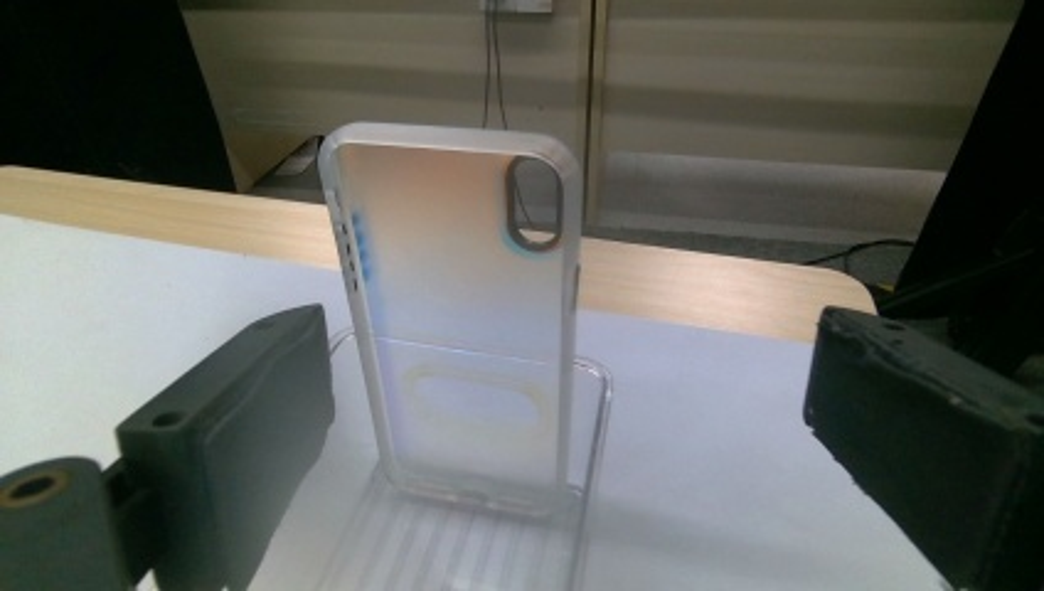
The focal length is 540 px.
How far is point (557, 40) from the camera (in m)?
1.260
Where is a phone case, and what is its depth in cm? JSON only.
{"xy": [461, 289], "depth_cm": 16.7}
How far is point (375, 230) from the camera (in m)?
0.158
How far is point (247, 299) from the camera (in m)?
0.322
